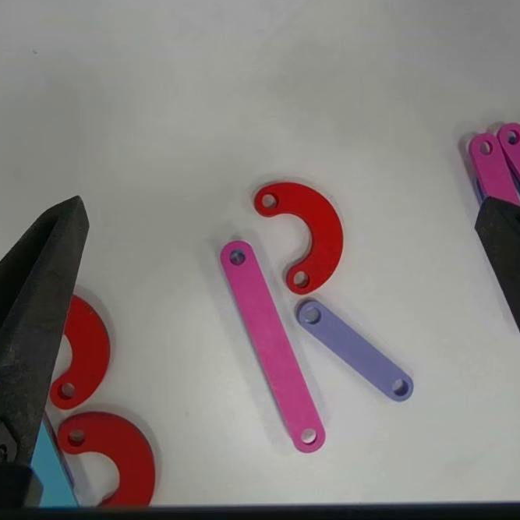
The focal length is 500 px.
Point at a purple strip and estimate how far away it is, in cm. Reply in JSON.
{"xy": [355, 349], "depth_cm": 30.5}
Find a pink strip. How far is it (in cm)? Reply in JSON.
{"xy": [270, 344], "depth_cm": 29.3}
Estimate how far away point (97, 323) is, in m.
0.287
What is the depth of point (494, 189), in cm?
31.4
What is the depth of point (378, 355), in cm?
30.7
